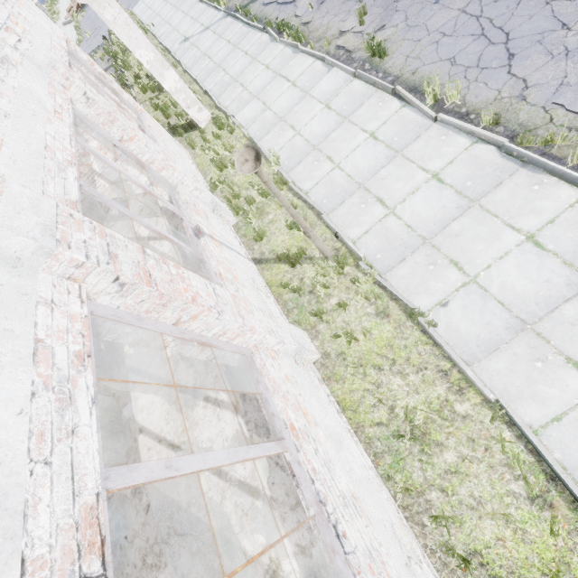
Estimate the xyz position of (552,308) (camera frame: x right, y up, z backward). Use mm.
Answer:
(3676, -271, -4035)

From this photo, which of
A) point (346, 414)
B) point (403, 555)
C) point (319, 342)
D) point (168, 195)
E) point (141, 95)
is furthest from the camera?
point (141, 95)

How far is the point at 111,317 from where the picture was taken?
2334mm

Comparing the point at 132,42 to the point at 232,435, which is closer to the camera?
the point at 232,435

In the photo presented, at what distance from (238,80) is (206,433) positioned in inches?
460

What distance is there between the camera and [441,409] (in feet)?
13.9

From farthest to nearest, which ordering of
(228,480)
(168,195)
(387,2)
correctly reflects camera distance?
(387,2), (168,195), (228,480)

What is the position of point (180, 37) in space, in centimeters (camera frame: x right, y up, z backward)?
(-575, 1328, -1526)

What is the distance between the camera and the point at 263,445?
9.09 ft

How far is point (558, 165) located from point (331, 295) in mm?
4115

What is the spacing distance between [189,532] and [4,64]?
21.6ft

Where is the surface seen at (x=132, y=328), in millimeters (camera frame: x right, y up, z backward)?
(-1447, -363, -2668)

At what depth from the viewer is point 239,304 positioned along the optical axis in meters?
3.84

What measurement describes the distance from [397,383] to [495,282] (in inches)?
85.8

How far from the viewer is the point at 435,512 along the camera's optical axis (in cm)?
388

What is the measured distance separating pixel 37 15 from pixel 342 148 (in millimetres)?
7295

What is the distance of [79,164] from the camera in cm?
919

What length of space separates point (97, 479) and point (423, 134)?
7.25 meters

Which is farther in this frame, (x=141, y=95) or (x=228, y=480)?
(x=141, y=95)

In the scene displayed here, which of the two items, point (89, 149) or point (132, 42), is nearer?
point (89, 149)

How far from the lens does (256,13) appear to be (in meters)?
11.4

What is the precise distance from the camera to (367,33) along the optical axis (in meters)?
7.39

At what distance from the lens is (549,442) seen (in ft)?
11.8
